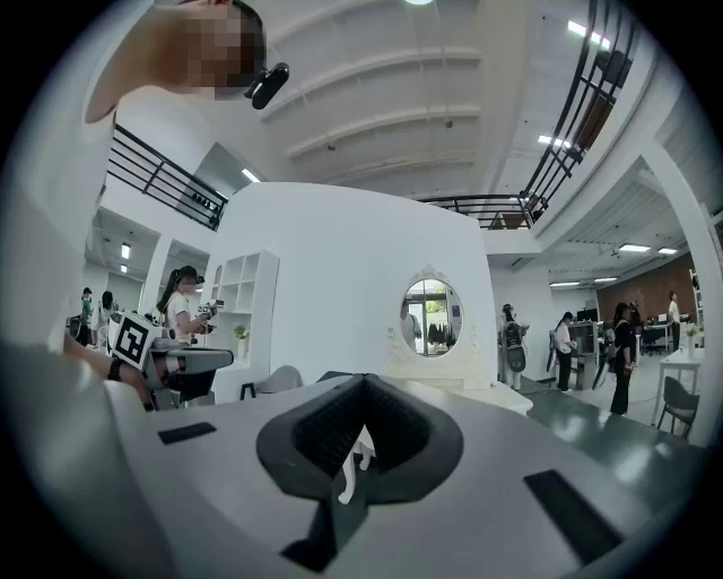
Behind pixel (x=469, y=219), at a greater camera distance, sits pixel (x=389, y=153), by 3.00 meters.
The z-distance from the camera to pixel (x=412, y=153) is 4.20 meters.
Pixel (x=241, y=200) is at a depth of 2.49 meters.
A straight line from pixel (x=264, y=149) to pixel (x=469, y=219) would be 5.84 meters long.
The estimated depth of pixel (x=487, y=249) from the camera is 2.58 meters.
The camera depth at pixel (x=491, y=376) is 0.94 meters.
From the viewpoint of this photo, pixel (x=264, y=149) is 3.77 meters away.
